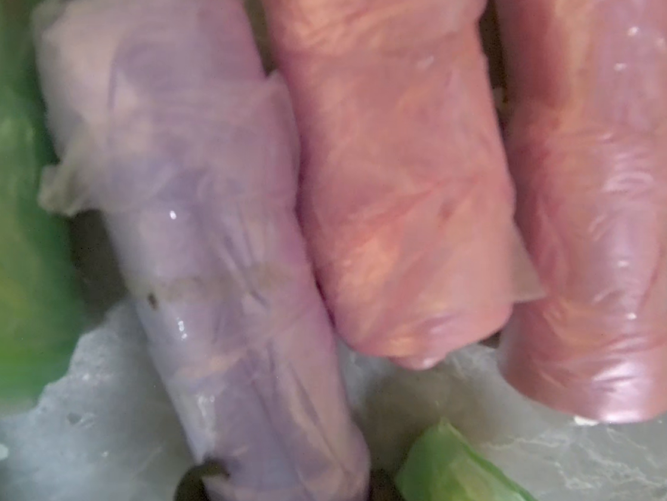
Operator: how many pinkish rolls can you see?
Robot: there are two pinkish rolls.
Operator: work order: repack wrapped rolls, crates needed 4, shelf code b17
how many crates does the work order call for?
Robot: it calls for 4 crates.
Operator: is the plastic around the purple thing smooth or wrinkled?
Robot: wrinkled
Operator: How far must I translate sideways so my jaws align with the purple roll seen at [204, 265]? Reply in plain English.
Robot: Close to 1.3 cm to the left.
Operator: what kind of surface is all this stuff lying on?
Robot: a grey marbled surface
